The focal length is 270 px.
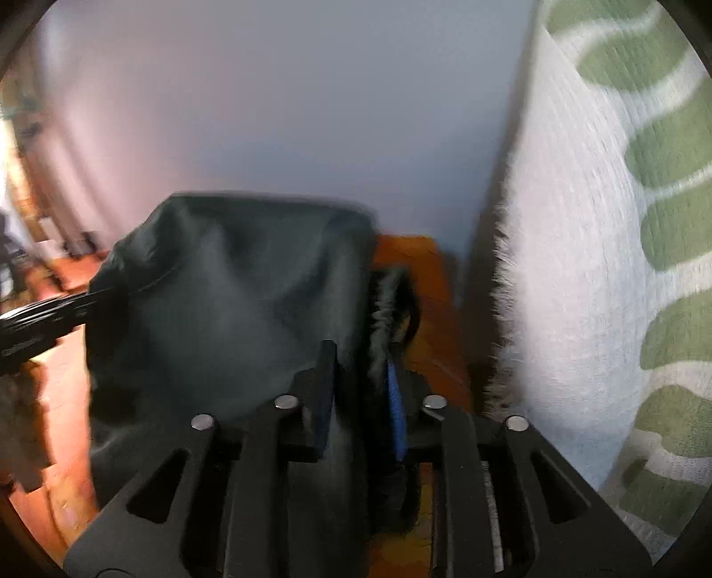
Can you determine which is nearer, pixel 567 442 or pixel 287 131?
pixel 567 442

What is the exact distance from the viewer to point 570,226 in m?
0.09

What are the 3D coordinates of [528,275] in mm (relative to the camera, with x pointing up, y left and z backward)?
(2, -83, -116)

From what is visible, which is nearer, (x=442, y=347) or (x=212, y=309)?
(x=212, y=309)

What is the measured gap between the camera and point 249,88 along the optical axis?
0.528 feet

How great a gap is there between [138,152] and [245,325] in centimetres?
21.8

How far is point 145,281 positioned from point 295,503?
0.662 feet

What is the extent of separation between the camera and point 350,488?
8.6 centimetres

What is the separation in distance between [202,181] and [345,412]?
0.24 metres

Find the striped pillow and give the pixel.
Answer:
[623, 267]

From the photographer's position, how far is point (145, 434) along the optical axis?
108mm

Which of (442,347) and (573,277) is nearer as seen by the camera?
(573,277)

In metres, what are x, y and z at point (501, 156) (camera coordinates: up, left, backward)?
(0.108, -0.125, -0.200)

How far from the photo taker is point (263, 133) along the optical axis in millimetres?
192

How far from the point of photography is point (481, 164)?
21.0 centimetres

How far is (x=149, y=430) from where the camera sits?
0.11 metres

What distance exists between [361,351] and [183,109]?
0.769ft

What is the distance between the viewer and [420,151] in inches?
8.15
